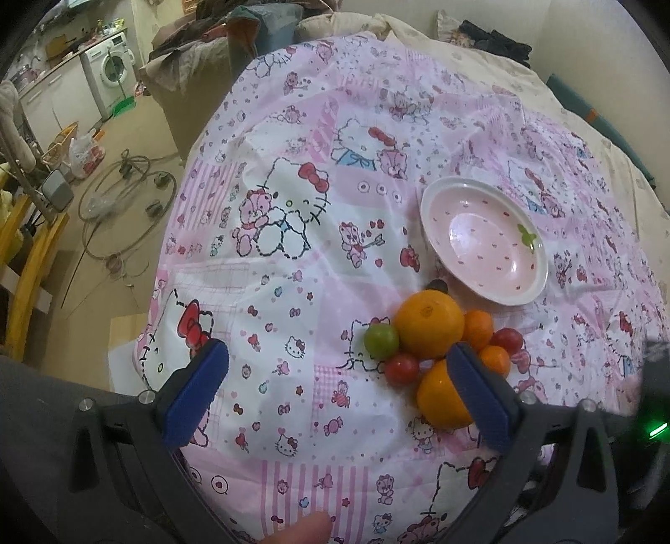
Is the 0.01 meters finger gap too small to fit the green tomato at pixel (382,340)? True or false? true
Tell me whether the big orange at pixel (429,322) has to head closer to the camera or farther from the camera to reach the pink plate at pixel (482,237). farther
Getting the cloth at pixel (289,248) to the pink plate at pixel (482,237) means moving it which way on screen, right or left? right
I need the cloth at pixel (289,248) at the big orange at pixel (429,322). Do I move it left or right in the picture? right
To get to the big orange at pixel (429,322), does the pink plate at pixel (482,237) need to travel up or down in the frame? down
As the frame is displayed, does the green tomato at pixel (382,340) sit down or up from the cloth at pixel (289,248)? down
